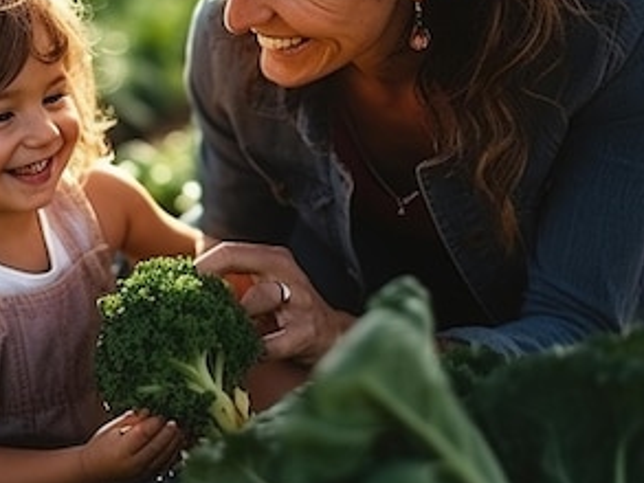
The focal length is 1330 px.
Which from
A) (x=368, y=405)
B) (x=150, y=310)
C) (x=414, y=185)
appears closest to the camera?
(x=368, y=405)

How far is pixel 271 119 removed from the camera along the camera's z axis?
3.29 m

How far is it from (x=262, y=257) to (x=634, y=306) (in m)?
0.99

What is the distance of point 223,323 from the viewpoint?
97.3 inches

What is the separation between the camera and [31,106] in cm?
272

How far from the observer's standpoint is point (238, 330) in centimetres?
251

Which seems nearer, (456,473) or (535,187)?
(456,473)

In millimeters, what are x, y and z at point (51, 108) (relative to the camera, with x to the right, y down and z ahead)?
(-572, -281, 2772)

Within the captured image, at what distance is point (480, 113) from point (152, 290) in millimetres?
891

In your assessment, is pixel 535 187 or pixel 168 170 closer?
pixel 535 187

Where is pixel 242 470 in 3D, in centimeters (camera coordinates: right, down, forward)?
(-11, 32, 189)

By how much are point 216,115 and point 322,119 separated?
0.34 metres

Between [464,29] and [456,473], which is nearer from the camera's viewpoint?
[456,473]

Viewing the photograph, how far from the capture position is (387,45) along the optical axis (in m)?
2.99

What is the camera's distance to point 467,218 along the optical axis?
10.3 feet

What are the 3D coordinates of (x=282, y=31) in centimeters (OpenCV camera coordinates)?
(-8, -44, 276)

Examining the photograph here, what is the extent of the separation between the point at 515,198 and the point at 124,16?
16.8 feet

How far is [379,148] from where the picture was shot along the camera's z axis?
3.35m

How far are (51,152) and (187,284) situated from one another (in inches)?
19.0

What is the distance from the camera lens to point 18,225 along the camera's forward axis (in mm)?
2874

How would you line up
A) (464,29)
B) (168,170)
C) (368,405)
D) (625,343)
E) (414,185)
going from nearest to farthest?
(368,405)
(625,343)
(464,29)
(414,185)
(168,170)

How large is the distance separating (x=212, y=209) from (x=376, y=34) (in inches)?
37.1

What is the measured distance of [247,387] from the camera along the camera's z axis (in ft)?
9.26
